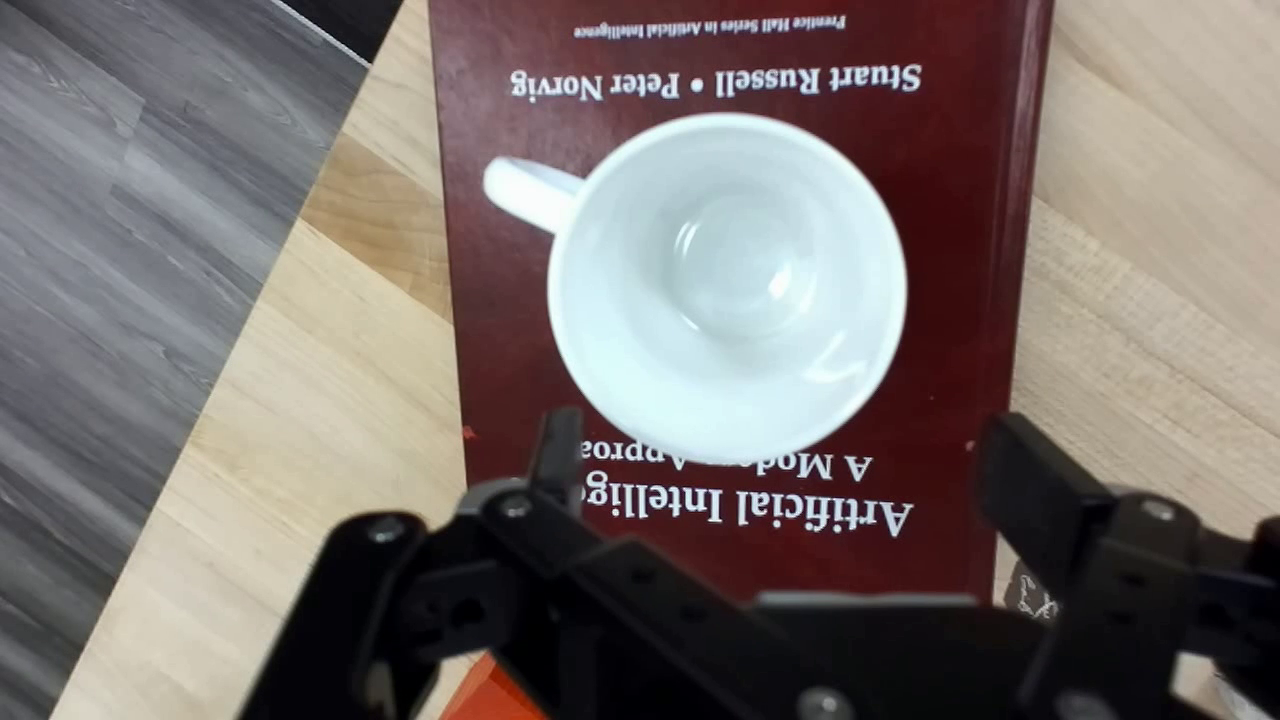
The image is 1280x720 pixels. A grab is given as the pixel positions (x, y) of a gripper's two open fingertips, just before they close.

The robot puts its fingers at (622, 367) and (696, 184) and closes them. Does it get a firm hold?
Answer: No

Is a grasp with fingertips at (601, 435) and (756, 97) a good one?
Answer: Yes

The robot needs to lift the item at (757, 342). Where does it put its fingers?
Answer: [[544, 246], [919, 262]]

